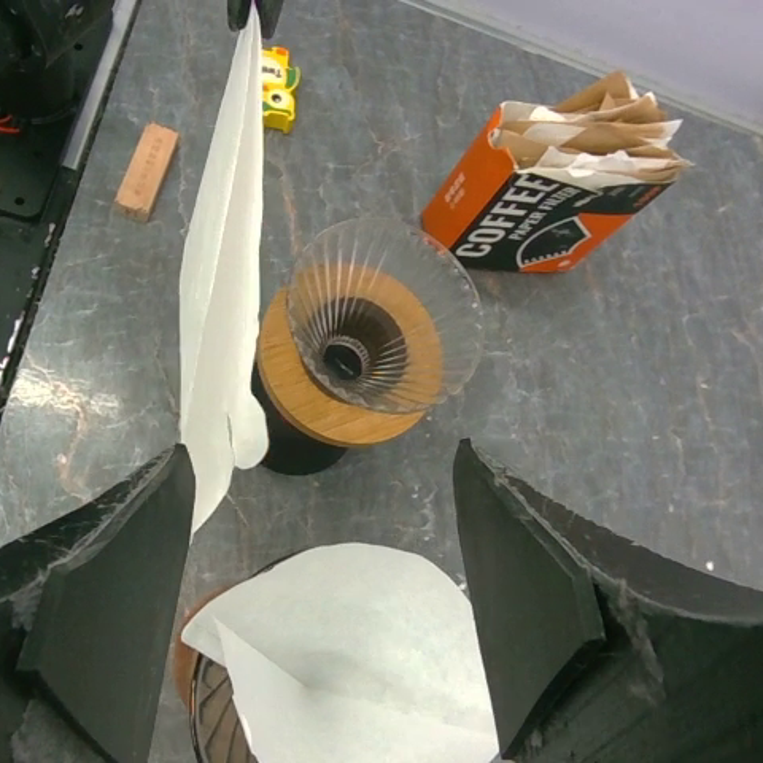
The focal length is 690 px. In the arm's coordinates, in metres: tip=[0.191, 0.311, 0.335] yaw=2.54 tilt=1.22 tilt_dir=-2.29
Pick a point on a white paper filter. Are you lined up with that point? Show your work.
White paper filter: pixel (223, 433)
Going straight down, the gripper lands at: (176, 559)
Offset right in the picture ≈ -0.020 m, ignoring height (the point only appears right of the landing spot because of the viewpoint)
Offset up in the picture ≈ 0.008 m
Picture right, in the arm's axes = (cos(yaw), sin(yaw)) = (cos(2.54), sin(2.54)) = (-0.824, 0.566)
Picture up, in the arm's axes = (-sin(yaw), cos(yaw)) = (-0.566, -0.824)
Move = offset right × picture right + offset up × picture up = -0.020 × (-0.824, 0.566) + 0.008 × (-0.566, -0.824) = (0.012, -0.018) m
Target = tip + move = (0.191, 0.311) + (0.012, -0.018) = (0.203, 0.293) m
Length of the move = √(0.012² + (-0.018)²) = 0.022 m
Lined up (within 0.02 m)? 0.022 ≥ 0.02, so no
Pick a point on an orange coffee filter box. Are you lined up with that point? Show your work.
Orange coffee filter box: pixel (565, 166)
Going straight down, the gripper lands at: (176, 559)
Offset right in the picture ≈ 0.218 m
Offset up in the picture ≈ 0.242 m
Picture right, in the arm's axes = (cos(yaw), sin(yaw)) = (cos(2.54), sin(2.54)) = (-0.824, 0.566)
Picture up, in the arm's axes = (-sin(yaw), cos(yaw)) = (-0.566, -0.824)
Move = offset right × picture right + offset up × picture up = 0.218 × (-0.824, 0.566) + 0.242 × (-0.566, -0.824) = (-0.317, -0.076) m
Target = tip + move = (0.191, 0.311) + (-0.317, -0.076) = (-0.126, 0.235) m
Length of the move = √((-0.317)² + (-0.076)²) = 0.326 m
Lined up (within 0.02 m)? 0.326 ≥ 0.02, so no
